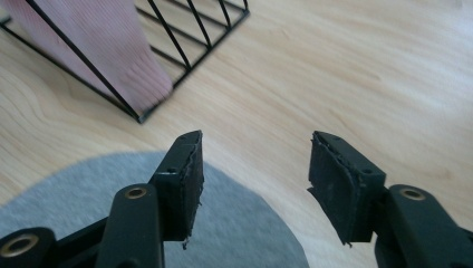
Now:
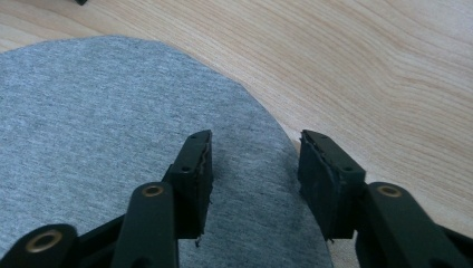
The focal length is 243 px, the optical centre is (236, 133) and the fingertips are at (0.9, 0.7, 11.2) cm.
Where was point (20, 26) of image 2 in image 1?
[93, 138]
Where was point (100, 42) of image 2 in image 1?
[157, 158]
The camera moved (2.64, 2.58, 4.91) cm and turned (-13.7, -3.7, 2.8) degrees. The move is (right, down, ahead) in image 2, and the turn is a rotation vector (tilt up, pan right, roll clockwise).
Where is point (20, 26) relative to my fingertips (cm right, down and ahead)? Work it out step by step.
In image 1: (93, 138)
Lens distortion: small
With the camera's turn undone = (93, 138) rotated by (13.7, 3.7, -2.8) degrees = (110, 87)
Shift in x = 110 - 20 = 90 px
Pixels from centre = 110 - 236 = -126 px
Depth = (focal length × move right - pixels from centre × move ahead) / shift = (243 × 2.64 - (-126) × 4.91) / 90 = (641.52 - (-618.66)) / 90 = 1260.18 / 90 = 14.0 cm
Right of the camera = (x - centre x) × depth / focal length = (20 - 236) × 14.0 / 243 = -12.4 cm
Down from the camera = (y - centre y) × depth / focal length = (26 - 133) × 14.0 / 243 = -6.2 cm
From the fingertips = (right, down, depth) - fingertips = (-12.4, -6.2, 14.0) - (0.9, 0.7, 11.2) = (-13.3, -6.9, 2.8) cm
Between the fingers? no
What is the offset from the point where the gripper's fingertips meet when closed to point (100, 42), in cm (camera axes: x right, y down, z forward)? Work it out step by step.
In image 1: (157, 158)
Lens distortion: small
With the camera's turn undone = (157, 158) rotated by (13.7, 3.7, -2.8) degrees = (174, 103)
Shift in x = 174 - 100 = 74 px
Pixels from centre = 174 - 236 = -62 px
Depth = (focal length × move right - pixels from centre × move ahead) / shift = (243 × 2.64 - (-62) × 4.91) / 74 = (641.52 - (-304.42)) / 74 = 945.94 / 74 = 12.8 cm
Right of the camera = (x - centre x) × depth / focal length = (100 - 236) × 12.8 / 243 = -7.2 cm
Down from the camera = (y - centre y) × depth / focal length = (42 - 133) × 12.8 / 243 = -4.8 cm
From the fingertips = (right, down, depth) - fingertips = (-7.2, -4.8, 12.8) - (0.9, 0.7, 11.2) = (-8.1, -5.5, 1.6) cm
Between the fingers? no
